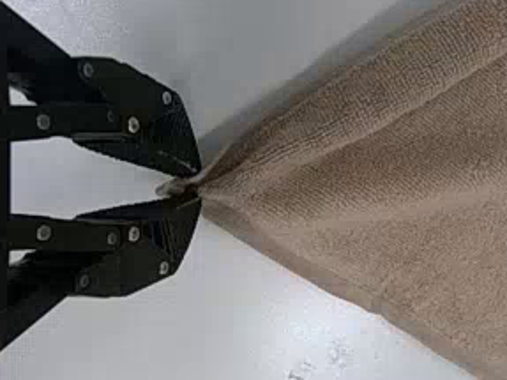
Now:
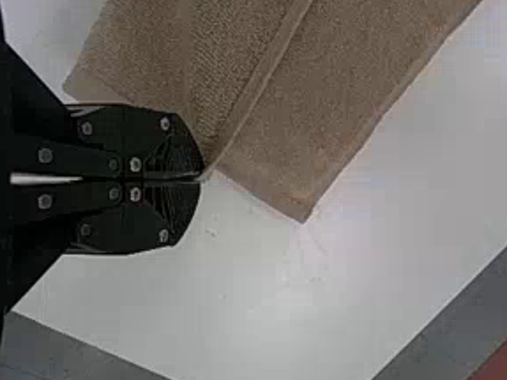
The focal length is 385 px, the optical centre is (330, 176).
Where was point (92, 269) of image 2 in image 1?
out of view
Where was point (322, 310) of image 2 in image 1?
out of view
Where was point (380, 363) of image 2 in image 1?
out of view
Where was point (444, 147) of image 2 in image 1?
out of view
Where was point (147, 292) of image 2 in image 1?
out of view
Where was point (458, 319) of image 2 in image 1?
out of view
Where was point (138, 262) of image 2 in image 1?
out of view
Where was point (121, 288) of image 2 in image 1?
out of view
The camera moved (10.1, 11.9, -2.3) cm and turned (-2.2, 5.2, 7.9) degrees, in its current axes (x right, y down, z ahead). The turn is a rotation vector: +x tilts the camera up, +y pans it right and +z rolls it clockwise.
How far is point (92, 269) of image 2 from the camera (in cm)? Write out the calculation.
In image 1: out of view, so can't triangulate
Depth ≈ 29.1 cm
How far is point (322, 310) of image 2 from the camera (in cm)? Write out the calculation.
In image 1: out of view, so can't triangulate
Depth ≈ 37.8 cm
